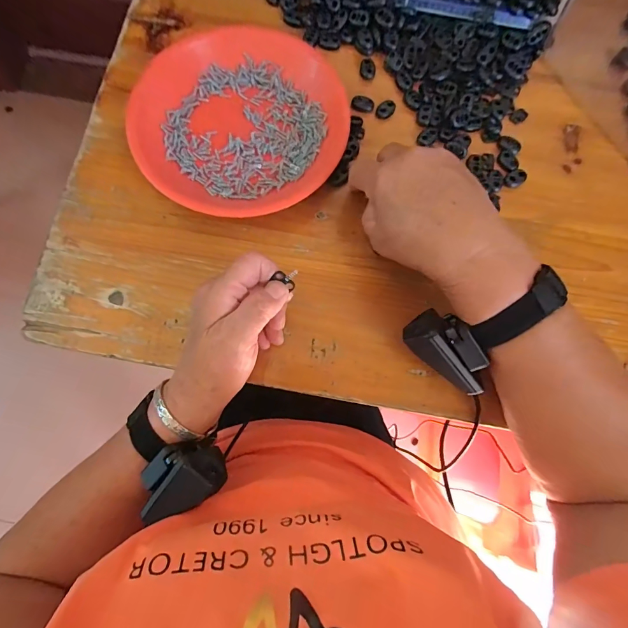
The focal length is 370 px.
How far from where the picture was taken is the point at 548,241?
13.92 inches

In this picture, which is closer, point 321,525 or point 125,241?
point 321,525

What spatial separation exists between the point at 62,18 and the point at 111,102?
1266 millimetres

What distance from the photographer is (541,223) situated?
356 millimetres

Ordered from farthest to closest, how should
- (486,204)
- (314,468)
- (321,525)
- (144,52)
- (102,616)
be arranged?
(144,52), (314,468), (486,204), (321,525), (102,616)

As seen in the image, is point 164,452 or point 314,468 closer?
point 164,452

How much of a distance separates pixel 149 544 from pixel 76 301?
0.693 ft

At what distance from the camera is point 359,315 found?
0.323 metres

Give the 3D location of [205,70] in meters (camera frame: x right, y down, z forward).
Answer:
(-0.108, -0.237, 0.368)

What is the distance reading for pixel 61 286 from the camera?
1.024 feet

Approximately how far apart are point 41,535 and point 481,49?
577mm

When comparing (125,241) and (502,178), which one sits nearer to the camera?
(125,241)

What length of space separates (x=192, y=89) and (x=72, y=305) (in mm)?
236

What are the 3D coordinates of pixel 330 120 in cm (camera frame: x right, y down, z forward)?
(1.4, -17.8, 35.3)

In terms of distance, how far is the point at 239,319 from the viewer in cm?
23.9

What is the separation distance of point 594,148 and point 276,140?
31.2cm

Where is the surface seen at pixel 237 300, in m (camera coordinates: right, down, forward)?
(-0.054, -0.009, 0.249)

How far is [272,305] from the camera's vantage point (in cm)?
25.3

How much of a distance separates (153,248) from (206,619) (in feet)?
0.899

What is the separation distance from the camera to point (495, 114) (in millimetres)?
382

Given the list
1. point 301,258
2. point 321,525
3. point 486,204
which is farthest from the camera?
point 301,258

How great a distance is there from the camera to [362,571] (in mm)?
195

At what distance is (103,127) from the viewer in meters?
0.358
